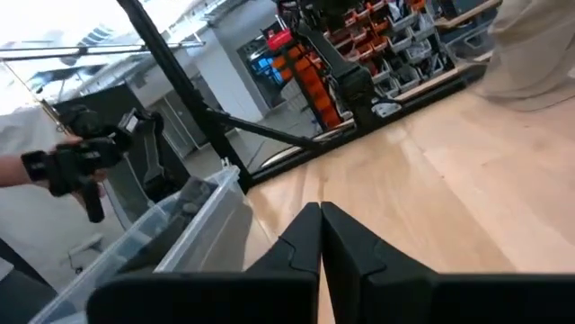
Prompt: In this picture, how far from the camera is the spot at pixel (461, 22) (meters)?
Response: Roughly 2.1 meters

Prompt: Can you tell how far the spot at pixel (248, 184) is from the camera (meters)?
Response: Roughly 0.8 meters

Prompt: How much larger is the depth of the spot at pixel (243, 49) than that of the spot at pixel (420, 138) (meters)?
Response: Roughly 4.3 meters

